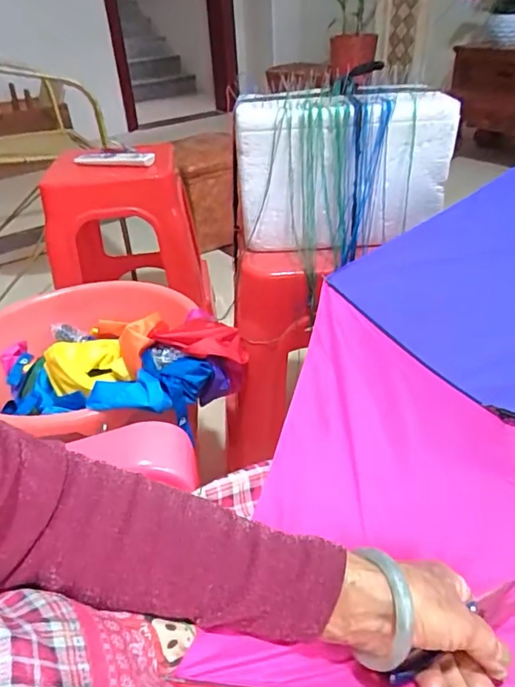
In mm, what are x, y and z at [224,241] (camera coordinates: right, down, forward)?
(-112, -345, 1699)

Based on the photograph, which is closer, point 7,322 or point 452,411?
point 452,411

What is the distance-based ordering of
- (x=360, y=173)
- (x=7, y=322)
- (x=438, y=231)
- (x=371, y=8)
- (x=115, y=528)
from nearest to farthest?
(x=115, y=528)
(x=438, y=231)
(x=360, y=173)
(x=7, y=322)
(x=371, y=8)

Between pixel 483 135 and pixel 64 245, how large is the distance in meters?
1.87

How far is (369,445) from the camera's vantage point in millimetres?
436

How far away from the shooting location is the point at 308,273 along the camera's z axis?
66.0 cm

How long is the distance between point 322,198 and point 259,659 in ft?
1.70

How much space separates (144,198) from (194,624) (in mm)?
903

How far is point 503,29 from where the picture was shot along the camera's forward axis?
6.246ft

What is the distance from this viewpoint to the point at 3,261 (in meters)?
1.81

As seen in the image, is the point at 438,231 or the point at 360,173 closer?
the point at 438,231

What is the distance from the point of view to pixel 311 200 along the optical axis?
634 mm

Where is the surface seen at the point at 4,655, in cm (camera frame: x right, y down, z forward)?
(-11.3, 13.9, 22.3)

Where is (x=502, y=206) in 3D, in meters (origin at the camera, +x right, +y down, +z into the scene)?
(0.258, -0.145, 0.528)

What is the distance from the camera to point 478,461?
44.6 centimetres

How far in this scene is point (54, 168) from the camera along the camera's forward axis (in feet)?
4.39

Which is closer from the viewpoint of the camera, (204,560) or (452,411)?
(204,560)

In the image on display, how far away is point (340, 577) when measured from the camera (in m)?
0.31

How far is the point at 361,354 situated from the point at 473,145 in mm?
2227

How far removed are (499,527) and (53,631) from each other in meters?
0.34

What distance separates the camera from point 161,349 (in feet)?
2.20

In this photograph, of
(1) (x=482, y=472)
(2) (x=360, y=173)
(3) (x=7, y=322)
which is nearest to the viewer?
(1) (x=482, y=472)

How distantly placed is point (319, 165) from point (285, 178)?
4.5 centimetres
